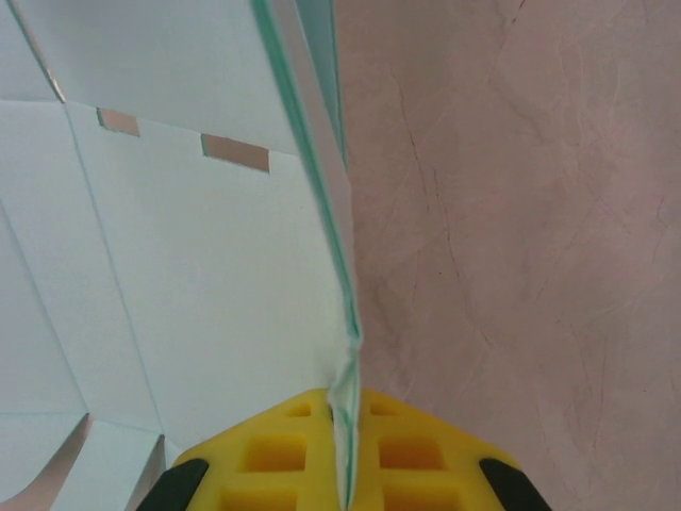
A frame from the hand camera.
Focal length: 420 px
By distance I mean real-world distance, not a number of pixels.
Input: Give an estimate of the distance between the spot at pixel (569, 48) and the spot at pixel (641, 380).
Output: I get 6.6 inches.
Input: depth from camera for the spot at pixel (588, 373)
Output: I'd say 8.1 inches.
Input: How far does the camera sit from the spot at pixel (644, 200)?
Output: I'd estimate 8.1 inches.
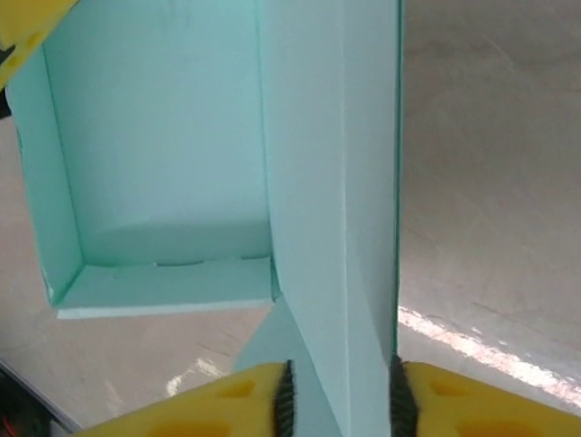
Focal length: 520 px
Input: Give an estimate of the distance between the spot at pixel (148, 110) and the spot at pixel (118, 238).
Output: I get 2.5 inches.
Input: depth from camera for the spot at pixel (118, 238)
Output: I'd say 9.8 inches.
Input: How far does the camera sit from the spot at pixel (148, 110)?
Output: I'd estimate 8.9 inches.
